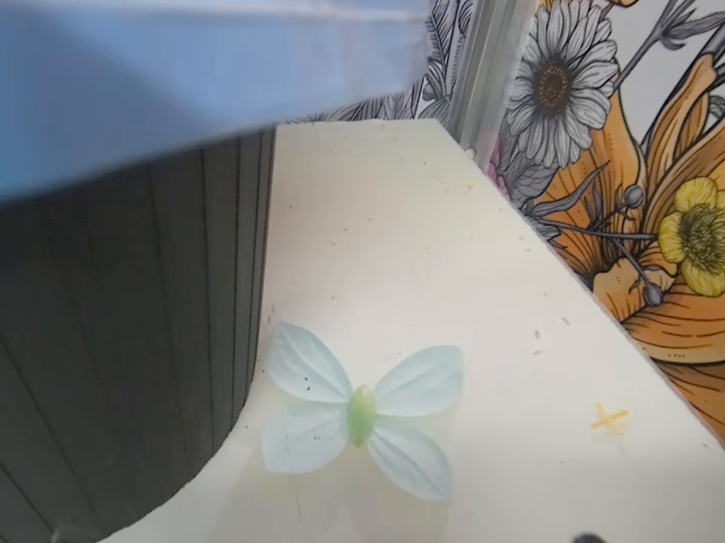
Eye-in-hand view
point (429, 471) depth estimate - 9 inches
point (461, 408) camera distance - 10 inches
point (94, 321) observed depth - 5 inches
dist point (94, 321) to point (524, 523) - 7 inches
